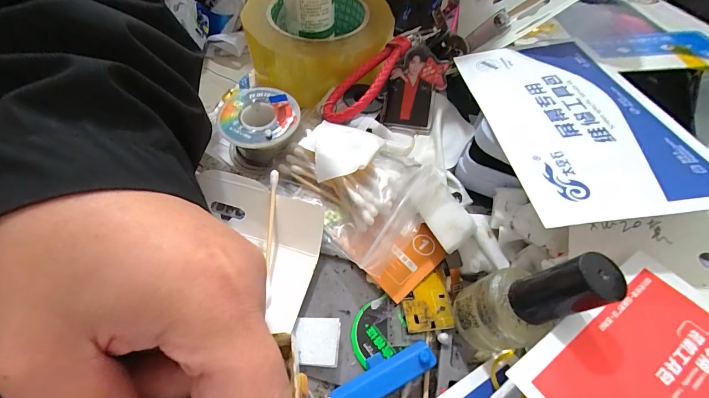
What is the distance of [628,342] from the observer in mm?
110

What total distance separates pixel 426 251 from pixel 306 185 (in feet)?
0.28

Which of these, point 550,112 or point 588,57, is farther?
point 588,57

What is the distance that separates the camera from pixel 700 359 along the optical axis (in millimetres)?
105

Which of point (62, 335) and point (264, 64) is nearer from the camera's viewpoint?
point (62, 335)

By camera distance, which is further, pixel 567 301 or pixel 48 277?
pixel 567 301

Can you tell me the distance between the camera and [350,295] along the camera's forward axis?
0.568ft

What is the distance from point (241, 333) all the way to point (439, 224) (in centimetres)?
11.4

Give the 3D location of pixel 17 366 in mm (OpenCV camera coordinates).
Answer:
(-91, 45, 85)

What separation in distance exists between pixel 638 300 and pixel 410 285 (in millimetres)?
93

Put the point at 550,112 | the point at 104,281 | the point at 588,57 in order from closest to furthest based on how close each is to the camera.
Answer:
1. the point at 104,281
2. the point at 550,112
3. the point at 588,57

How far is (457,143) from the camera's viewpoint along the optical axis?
0.21 meters

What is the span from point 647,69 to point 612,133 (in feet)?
0.23

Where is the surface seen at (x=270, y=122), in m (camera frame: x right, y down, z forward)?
(-0.056, -0.051, 0.208)

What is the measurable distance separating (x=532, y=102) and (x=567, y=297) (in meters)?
0.11

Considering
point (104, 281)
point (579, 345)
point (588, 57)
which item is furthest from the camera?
point (588, 57)

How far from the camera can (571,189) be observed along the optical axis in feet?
0.43

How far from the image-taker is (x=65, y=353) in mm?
89

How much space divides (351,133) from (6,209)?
15.7 centimetres

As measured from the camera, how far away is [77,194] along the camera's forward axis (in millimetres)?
97

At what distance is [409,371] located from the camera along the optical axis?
0.14 m

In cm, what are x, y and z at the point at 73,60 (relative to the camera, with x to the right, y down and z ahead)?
(-10.7, -5.3, 12.0)

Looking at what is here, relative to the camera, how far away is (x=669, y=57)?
0.19m
